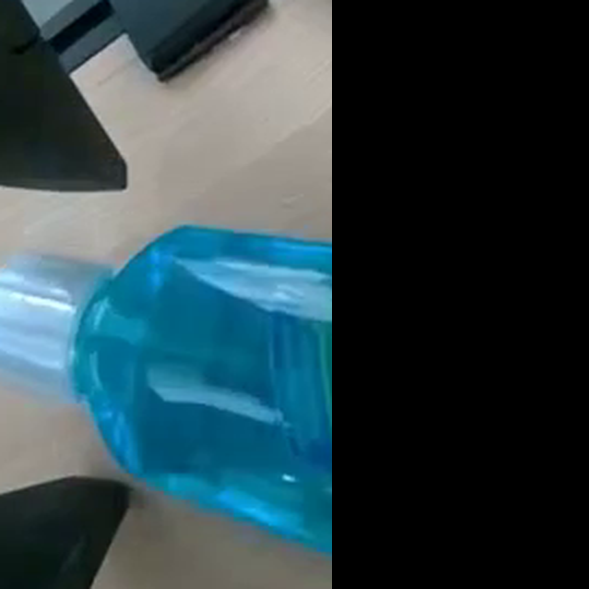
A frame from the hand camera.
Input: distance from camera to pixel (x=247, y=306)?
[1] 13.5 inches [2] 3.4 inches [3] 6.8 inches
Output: [2] 3.4 inches
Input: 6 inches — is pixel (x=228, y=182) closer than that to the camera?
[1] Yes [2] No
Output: [1] Yes
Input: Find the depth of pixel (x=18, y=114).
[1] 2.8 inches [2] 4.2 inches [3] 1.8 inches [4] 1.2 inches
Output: [1] 2.8 inches
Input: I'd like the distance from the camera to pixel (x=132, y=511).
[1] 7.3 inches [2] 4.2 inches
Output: [2] 4.2 inches
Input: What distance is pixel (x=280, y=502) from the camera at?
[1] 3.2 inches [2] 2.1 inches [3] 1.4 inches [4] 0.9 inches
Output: [1] 3.2 inches
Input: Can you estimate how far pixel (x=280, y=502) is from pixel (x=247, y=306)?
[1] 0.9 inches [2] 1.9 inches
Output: [1] 0.9 inches
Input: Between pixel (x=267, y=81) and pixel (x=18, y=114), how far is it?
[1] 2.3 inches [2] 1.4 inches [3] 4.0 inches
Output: [1] 2.3 inches
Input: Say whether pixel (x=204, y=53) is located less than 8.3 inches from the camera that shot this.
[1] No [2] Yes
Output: [2] Yes
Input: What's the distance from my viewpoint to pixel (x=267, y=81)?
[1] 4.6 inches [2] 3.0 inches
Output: [1] 4.6 inches
